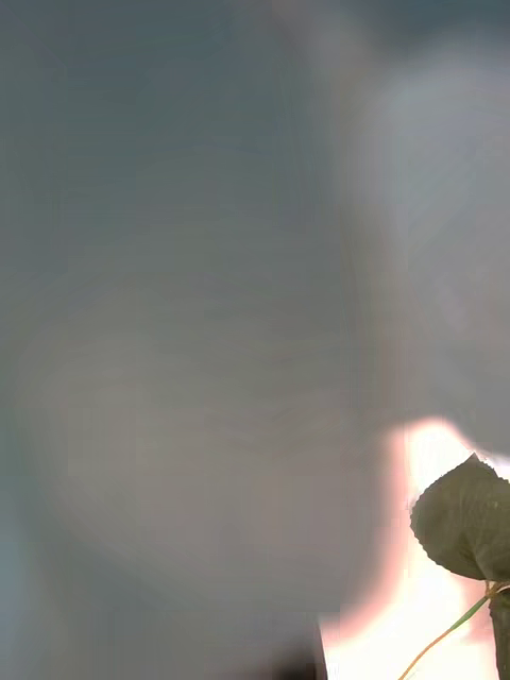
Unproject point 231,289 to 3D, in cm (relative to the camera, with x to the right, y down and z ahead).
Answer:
(-1.8, -5.2, 41.9)

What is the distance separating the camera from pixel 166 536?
1.354 ft

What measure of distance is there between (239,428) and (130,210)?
24.6 cm

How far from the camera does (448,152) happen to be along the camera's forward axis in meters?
0.45

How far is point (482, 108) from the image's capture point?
449mm

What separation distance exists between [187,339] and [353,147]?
26.5 centimetres

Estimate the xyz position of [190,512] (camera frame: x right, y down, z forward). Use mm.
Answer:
(-59, 171, 416)

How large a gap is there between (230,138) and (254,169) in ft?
0.13

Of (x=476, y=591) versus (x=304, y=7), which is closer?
(x=476, y=591)

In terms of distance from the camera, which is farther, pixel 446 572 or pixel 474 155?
pixel 474 155

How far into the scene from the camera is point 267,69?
1.398 feet

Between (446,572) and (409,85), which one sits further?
(409,85)

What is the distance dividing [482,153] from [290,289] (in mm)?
264

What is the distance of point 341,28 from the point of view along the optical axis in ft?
1.43

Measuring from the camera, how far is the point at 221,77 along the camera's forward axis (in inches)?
16.64

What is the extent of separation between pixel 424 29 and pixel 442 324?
31.9cm

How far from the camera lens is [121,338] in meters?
0.42

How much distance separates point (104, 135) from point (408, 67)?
0.33 meters

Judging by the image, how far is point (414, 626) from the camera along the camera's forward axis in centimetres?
37.9

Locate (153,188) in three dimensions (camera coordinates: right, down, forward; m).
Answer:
(-0.096, -0.153, 0.418)

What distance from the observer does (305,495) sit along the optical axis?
417 millimetres
